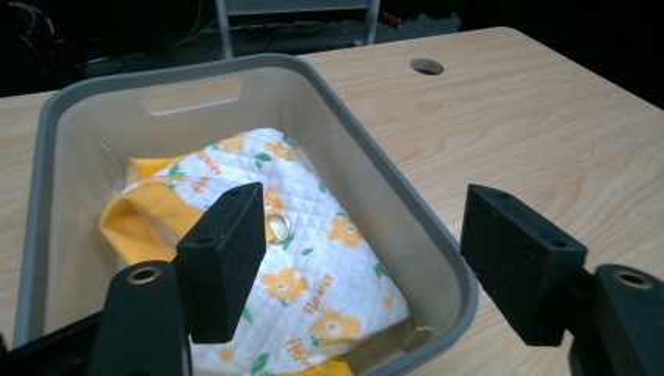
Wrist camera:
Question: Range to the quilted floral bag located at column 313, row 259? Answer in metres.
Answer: About 0.228 metres from the camera.

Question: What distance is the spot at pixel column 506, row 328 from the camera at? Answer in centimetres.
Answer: 23.9 centimetres, roughly.

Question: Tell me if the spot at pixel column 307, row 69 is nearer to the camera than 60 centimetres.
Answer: yep

